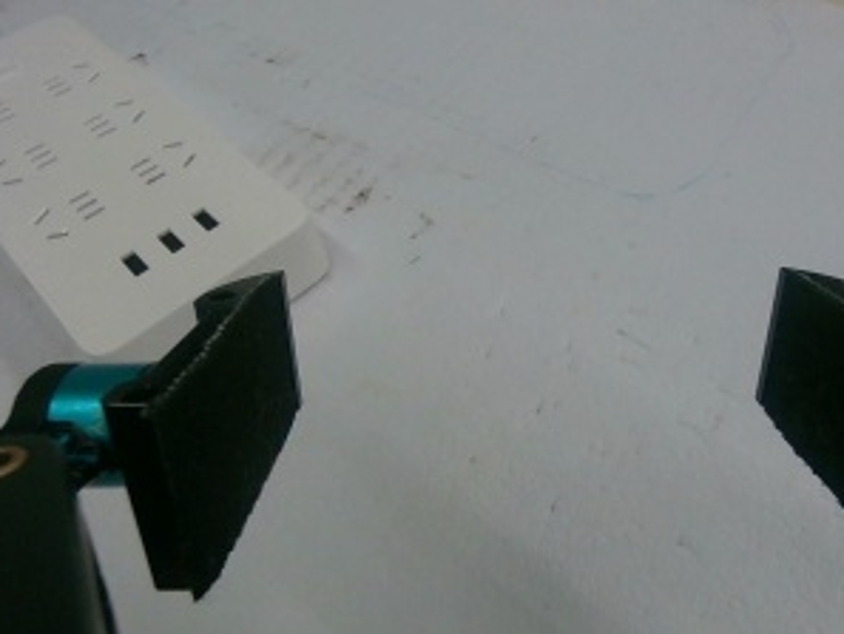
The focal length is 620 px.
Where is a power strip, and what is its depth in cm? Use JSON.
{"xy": [126, 206], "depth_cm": 22.5}
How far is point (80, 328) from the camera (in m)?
0.194
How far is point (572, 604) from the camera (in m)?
0.170
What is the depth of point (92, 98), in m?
0.265
